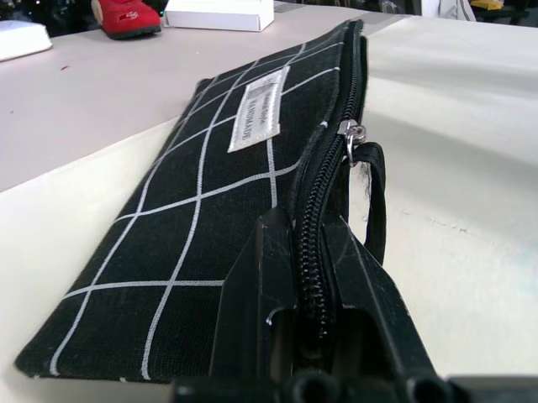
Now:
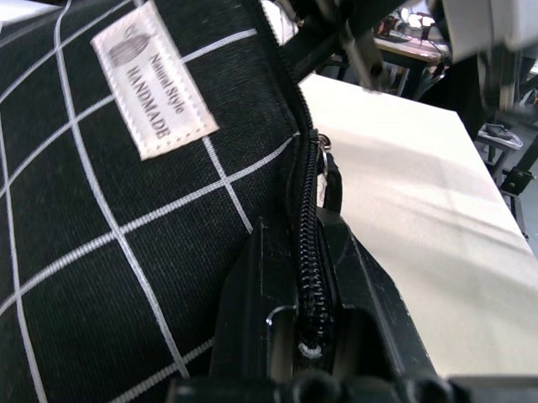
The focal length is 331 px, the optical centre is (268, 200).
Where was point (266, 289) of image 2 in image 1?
on the gripper
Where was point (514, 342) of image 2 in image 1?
out of view
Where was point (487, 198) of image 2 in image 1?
out of view
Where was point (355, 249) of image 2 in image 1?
on the gripper
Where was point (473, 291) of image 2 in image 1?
out of view
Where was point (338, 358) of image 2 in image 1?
on the gripper
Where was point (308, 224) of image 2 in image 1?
on the gripper
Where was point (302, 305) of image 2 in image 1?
on the gripper
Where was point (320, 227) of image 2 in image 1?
on the gripper
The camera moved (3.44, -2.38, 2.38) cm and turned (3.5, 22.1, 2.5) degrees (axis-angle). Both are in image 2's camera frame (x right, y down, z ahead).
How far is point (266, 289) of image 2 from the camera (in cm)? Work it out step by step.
Same point in image 1: it moves with the camera, so can't triangulate
Depth by eye ≈ 6.2 cm
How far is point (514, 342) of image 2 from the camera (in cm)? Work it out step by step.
Same point in image 1: out of view, so can't triangulate
Depth by eye ≈ 18.1 cm
